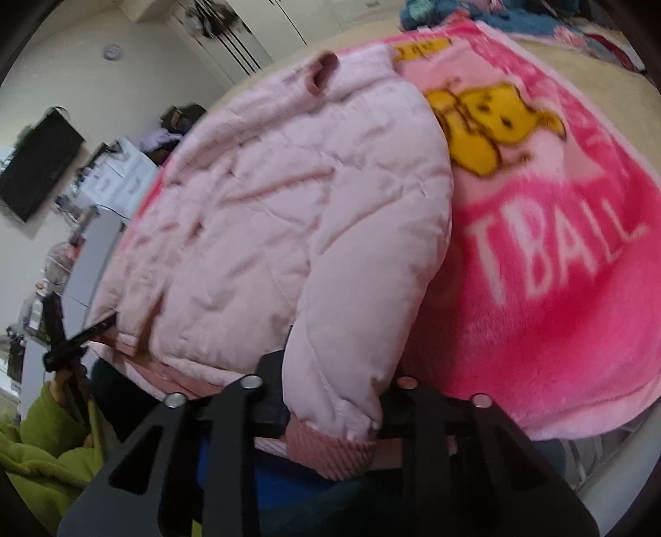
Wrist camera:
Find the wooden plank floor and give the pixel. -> I'd need a view that shows the wooden plank floor, and this one doesn't.
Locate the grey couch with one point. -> This photo doesn't show any grey couch.
